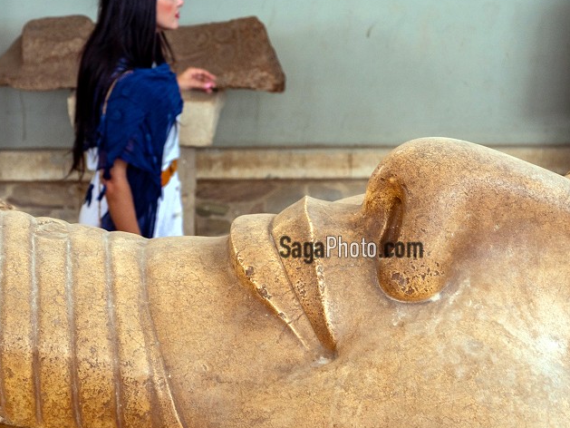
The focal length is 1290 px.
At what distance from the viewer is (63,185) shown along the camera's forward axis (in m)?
6.27

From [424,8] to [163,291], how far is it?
431cm

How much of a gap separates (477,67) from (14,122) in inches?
88.7

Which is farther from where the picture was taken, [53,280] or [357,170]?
[357,170]

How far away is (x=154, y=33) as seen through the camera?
4378mm

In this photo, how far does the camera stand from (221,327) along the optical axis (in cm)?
213

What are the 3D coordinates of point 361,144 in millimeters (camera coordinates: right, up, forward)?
(380, 346, 6454)

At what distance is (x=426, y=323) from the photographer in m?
2.04

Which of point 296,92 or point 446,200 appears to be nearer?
point 446,200

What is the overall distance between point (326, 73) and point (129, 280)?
14.1 ft

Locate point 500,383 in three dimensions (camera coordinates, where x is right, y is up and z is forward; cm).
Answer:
(33, -26, 196)

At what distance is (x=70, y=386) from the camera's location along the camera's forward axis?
6.75ft

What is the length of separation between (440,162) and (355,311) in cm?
28

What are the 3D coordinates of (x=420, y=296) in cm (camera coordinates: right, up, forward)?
(22, -13, 206)

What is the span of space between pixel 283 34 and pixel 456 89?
901mm

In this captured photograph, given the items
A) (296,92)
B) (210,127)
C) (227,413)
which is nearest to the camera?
(227,413)

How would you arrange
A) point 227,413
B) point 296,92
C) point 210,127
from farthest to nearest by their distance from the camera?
point 296,92
point 210,127
point 227,413

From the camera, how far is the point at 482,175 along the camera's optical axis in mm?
2083

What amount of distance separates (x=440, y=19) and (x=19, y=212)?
166 inches

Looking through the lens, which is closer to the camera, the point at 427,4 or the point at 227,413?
the point at 227,413

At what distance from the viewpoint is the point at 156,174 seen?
4.41 metres

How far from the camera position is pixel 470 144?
84.8 inches

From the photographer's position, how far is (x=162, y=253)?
89.0 inches
